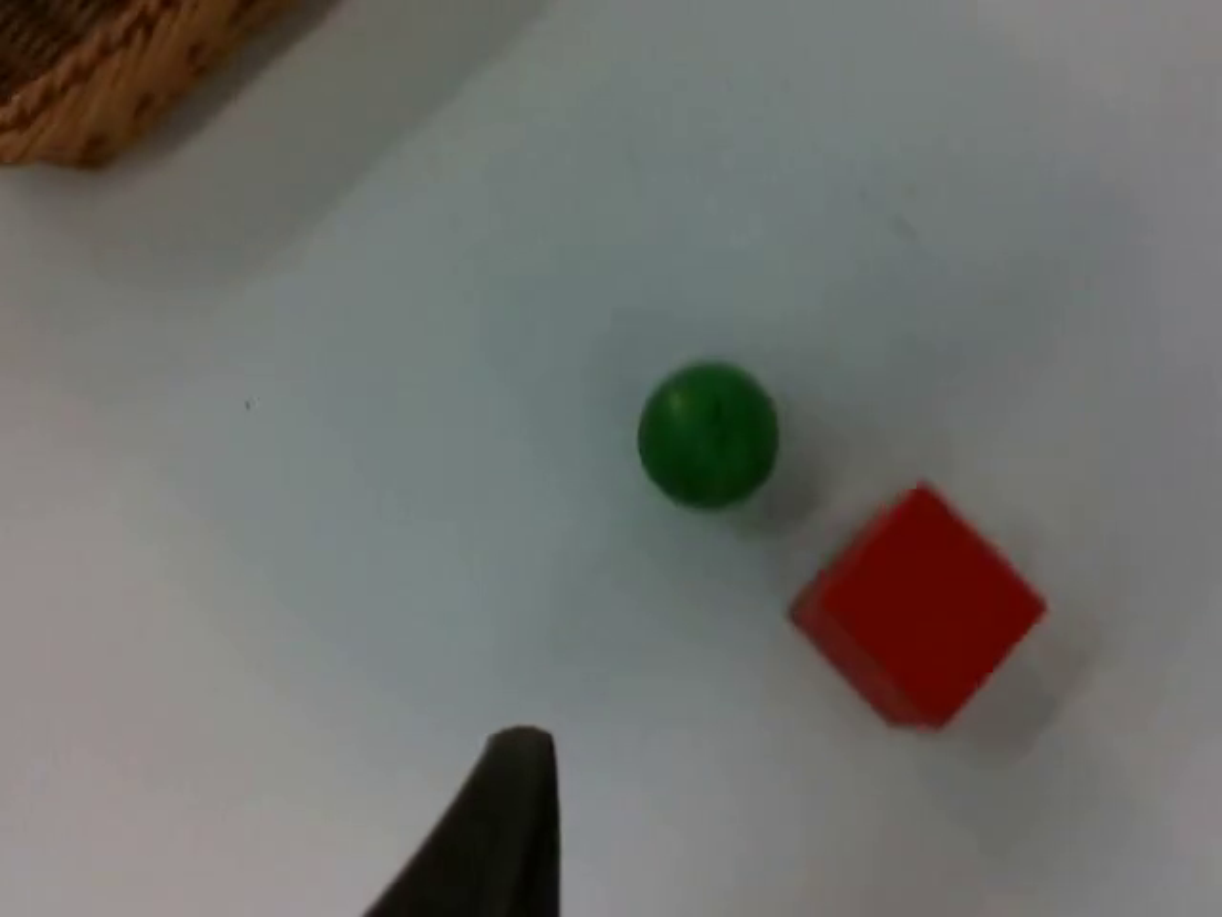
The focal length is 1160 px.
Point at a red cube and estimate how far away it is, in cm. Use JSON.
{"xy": [919, 610], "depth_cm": 32.0}
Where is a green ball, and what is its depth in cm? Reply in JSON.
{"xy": [711, 430], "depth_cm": 34.3}
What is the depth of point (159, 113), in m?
0.387
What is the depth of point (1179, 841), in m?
0.365
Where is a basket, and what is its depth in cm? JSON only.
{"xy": [90, 67], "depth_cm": 33.0}
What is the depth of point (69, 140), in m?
0.351
